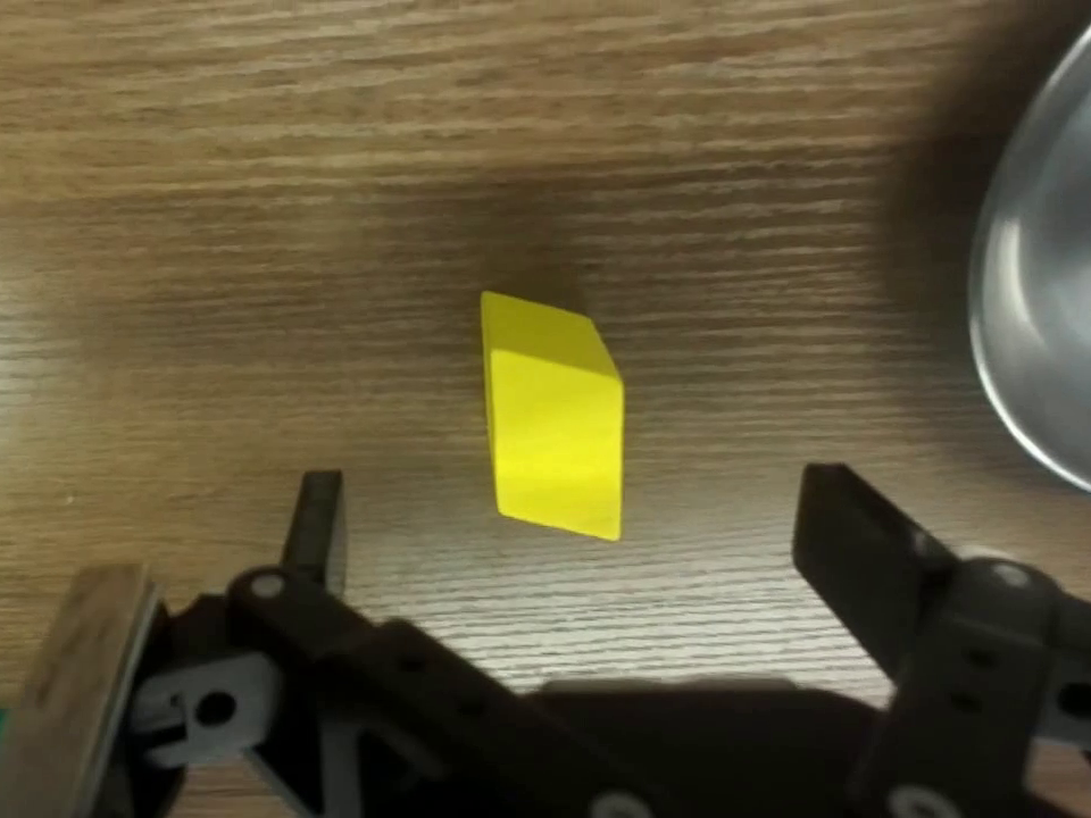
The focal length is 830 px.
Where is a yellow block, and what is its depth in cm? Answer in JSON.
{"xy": [554, 382], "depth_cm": 16.8}
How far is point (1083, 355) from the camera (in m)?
0.20
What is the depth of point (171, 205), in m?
0.20
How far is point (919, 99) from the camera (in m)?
0.18
